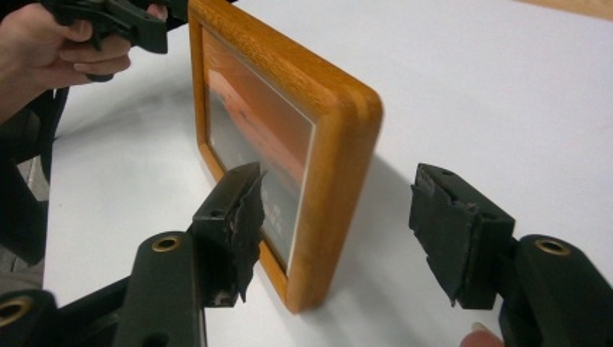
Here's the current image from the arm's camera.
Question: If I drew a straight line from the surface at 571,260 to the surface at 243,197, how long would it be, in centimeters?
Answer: 7.2 cm

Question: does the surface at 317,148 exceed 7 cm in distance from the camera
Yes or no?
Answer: yes

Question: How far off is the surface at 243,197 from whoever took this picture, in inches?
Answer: 3.2 in

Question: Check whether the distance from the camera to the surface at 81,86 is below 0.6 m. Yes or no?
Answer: yes

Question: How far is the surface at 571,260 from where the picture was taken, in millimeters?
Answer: 61 mm

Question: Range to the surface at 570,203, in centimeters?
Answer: 17.8 cm

